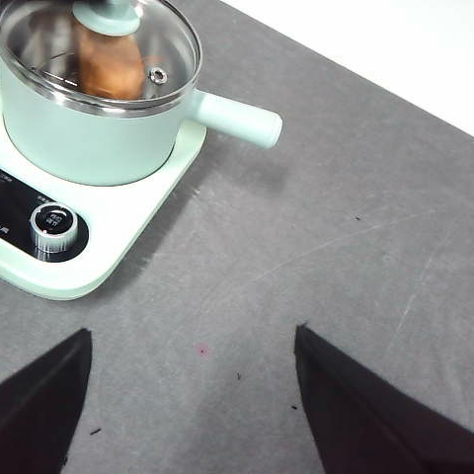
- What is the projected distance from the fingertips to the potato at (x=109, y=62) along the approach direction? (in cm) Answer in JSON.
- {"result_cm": 26.6}
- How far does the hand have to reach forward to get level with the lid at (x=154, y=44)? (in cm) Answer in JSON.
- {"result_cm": 30.5}
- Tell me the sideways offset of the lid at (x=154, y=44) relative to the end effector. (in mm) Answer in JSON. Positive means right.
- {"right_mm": -32}
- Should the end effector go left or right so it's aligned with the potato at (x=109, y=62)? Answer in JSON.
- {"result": "left"}
